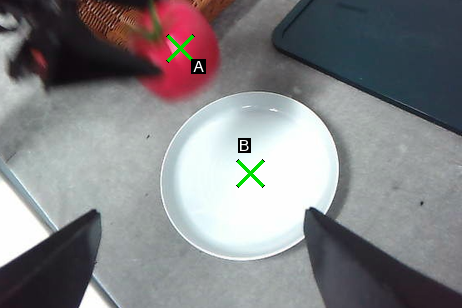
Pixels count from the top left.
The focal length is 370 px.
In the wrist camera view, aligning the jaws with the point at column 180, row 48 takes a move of 2 cm to the left and 3 cm up.
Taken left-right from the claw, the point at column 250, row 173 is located 5 cm to the right.
